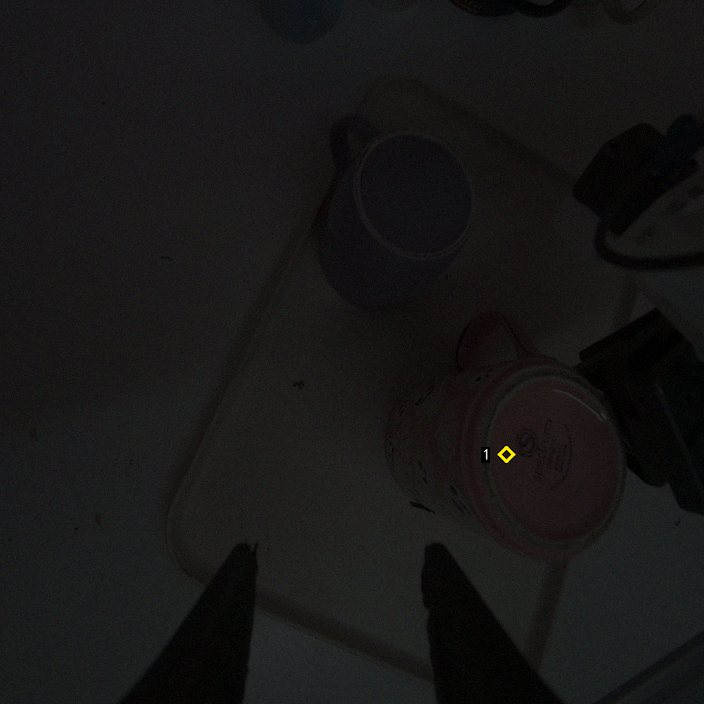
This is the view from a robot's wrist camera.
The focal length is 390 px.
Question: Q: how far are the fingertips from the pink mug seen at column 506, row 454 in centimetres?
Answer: 10.1

